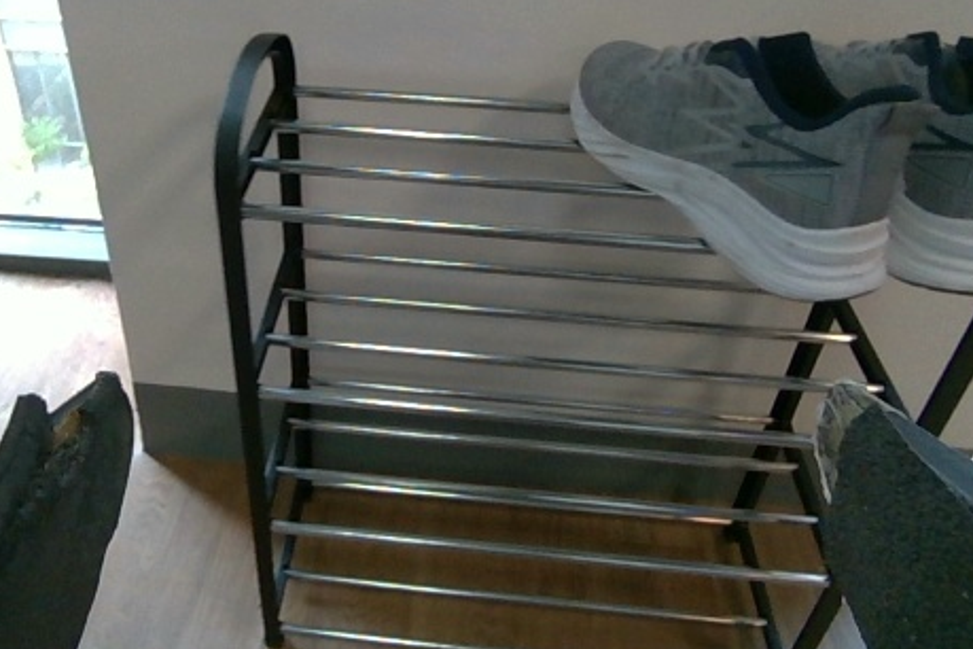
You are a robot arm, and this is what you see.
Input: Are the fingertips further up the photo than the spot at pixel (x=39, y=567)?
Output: Yes
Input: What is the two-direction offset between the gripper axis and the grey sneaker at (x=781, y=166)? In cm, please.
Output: Right by 18.2 centimeters / down by 11.0 centimeters
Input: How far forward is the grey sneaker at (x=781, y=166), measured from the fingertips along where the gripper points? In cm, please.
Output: ~29.2 centimeters
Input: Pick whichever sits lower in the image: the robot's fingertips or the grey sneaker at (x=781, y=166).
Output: The robot's fingertips
